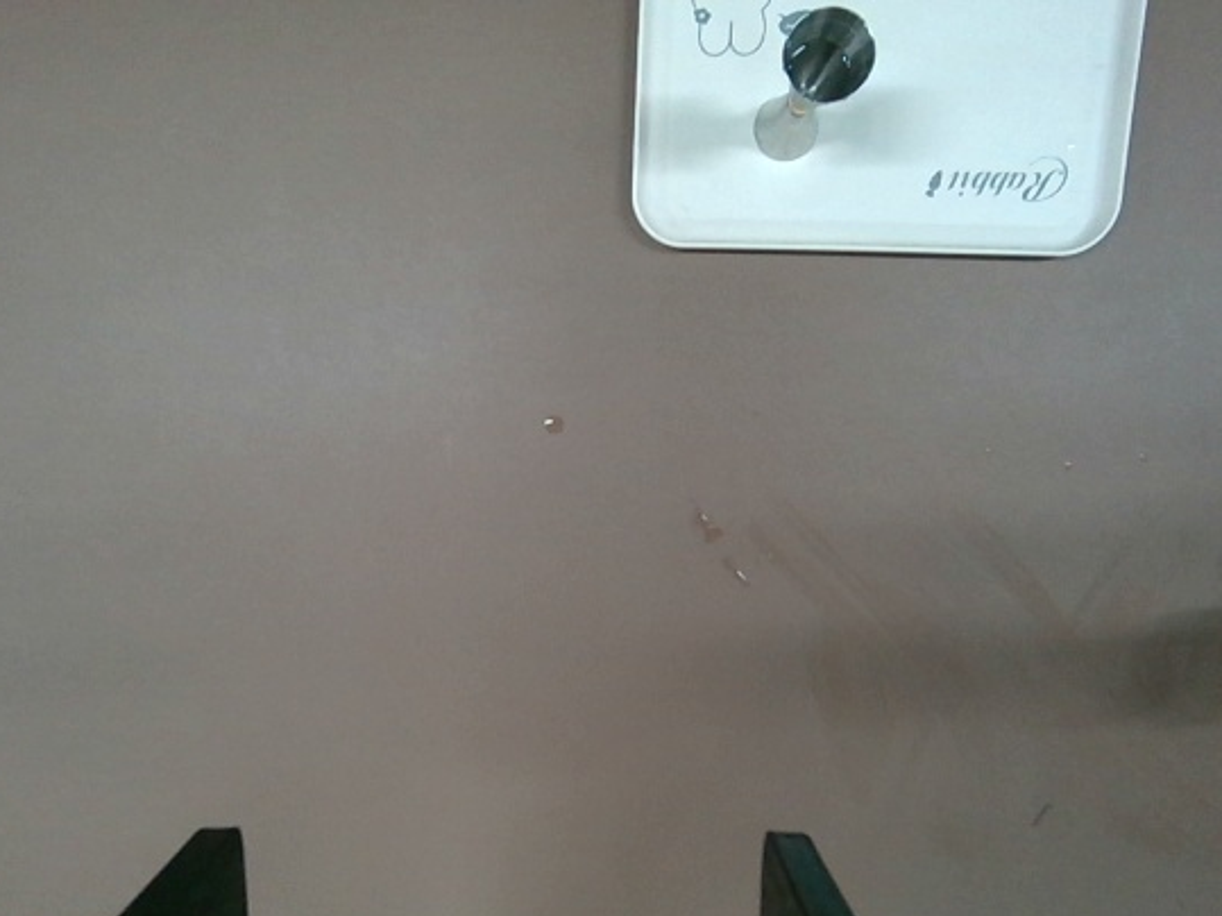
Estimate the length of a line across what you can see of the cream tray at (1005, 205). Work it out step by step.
Real size: about 31.3 cm
Edges: (633, 129), (1130, 129)
Size in pixels = 1130 - 633 = 497 px
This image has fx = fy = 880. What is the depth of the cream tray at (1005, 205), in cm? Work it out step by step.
Depth = focal length * real size / size in pixels = 880 * 31.3 / 497 = 55.4 cm
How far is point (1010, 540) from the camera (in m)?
0.596
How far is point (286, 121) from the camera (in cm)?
58.4
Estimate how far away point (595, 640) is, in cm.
62.6
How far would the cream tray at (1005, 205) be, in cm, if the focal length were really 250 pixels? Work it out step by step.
Depth = focal length * real size / size in pixels = 250 * 31.3 / 497 = 15.7 cm
